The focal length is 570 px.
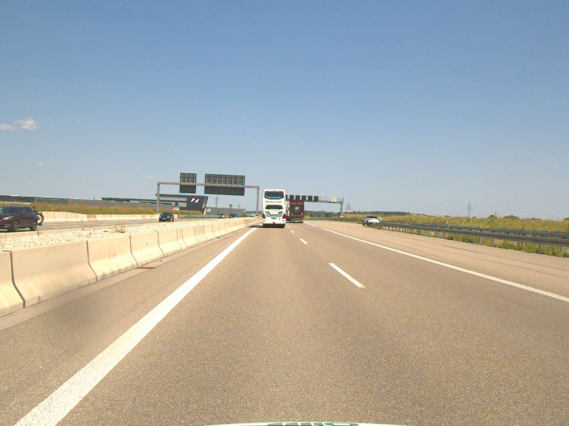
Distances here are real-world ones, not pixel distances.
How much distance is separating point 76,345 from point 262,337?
217 cm

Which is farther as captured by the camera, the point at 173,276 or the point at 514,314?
the point at 173,276

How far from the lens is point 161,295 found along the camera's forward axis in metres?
10.5

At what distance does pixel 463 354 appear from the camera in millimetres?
6376

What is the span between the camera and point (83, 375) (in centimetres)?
535

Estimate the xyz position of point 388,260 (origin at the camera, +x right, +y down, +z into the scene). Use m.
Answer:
(3.49, 1.53, 19.19)

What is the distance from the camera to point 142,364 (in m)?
5.79

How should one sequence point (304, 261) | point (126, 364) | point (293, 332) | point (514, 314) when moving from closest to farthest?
point (126, 364) → point (293, 332) → point (514, 314) → point (304, 261)

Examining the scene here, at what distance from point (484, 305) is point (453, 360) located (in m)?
4.04

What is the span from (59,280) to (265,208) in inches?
1980

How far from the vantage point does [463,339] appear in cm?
714

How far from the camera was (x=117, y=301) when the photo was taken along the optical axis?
31.9 ft

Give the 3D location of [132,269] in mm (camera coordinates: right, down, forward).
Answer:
(-3998, 1431, 15113)

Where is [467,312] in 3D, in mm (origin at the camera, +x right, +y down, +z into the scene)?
(2868, 1492, 8995)

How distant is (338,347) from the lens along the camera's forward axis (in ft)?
21.7

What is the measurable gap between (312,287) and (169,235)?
10354mm

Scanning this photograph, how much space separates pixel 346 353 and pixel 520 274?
10.5m

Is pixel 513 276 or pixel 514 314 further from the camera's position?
pixel 513 276

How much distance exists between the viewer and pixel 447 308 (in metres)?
9.49

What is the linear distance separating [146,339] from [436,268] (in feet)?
38.0

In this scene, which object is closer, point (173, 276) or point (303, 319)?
point (303, 319)

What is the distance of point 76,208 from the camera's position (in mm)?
79569

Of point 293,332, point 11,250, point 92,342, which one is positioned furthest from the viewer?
point 11,250
